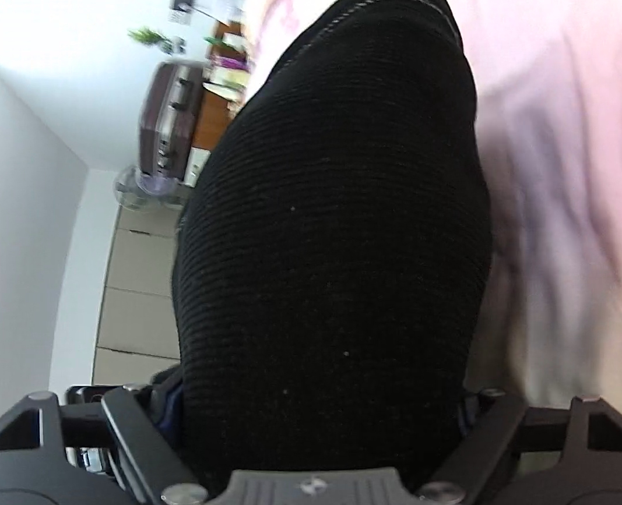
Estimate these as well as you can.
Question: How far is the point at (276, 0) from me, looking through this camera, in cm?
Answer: I'd say 81.9 cm.

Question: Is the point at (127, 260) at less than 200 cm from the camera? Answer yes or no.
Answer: no

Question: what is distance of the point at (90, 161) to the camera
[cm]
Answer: The camera is 289.6 cm from the point at (90, 161).

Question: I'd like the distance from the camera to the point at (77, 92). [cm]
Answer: Depth: 211.2 cm.

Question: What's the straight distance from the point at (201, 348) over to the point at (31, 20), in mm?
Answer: I get 2211 mm.

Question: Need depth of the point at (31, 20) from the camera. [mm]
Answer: The depth is 1508 mm.

